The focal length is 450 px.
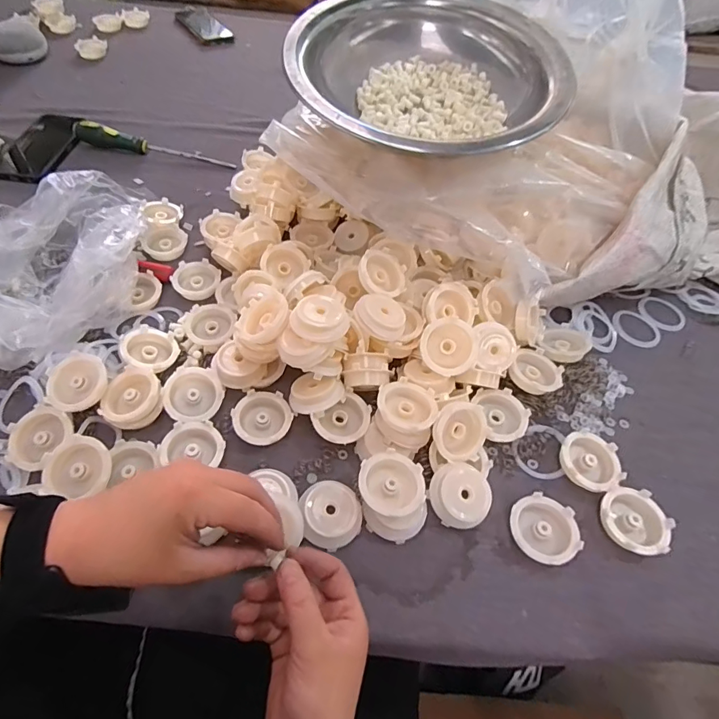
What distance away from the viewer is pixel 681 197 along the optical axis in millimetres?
552

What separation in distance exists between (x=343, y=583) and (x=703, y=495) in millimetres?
361

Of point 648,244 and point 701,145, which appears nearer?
point 648,244

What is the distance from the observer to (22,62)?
2.464ft

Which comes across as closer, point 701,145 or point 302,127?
point 302,127

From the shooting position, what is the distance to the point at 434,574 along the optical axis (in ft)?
1.233

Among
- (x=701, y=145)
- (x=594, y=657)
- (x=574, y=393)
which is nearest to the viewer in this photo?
(x=594, y=657)

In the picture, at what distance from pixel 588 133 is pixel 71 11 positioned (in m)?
1.040

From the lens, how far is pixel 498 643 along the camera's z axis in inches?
13.94

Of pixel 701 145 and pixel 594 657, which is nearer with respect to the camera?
pixel 594 657

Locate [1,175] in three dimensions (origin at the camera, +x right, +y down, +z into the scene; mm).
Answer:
(-501, -258, 572)

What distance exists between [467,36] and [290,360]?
437 millimetres

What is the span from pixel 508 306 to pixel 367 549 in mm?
290

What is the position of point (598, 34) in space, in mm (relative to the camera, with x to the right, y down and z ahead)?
(278, -384, 538)

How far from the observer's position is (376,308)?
17.01 inches

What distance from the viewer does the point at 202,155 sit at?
667 mm

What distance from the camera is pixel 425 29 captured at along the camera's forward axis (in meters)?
0.503

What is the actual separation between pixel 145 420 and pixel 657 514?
45.8 cm

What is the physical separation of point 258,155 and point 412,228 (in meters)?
0.277

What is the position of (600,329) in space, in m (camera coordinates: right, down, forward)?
(0.280, -0.037, 0.550)

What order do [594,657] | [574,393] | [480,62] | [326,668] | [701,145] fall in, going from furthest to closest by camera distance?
[701,145]
[480,62]
[574,393]
[594,657]
[326,668]

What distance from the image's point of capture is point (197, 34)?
915 millimetres

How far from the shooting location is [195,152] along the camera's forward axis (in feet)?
2.187
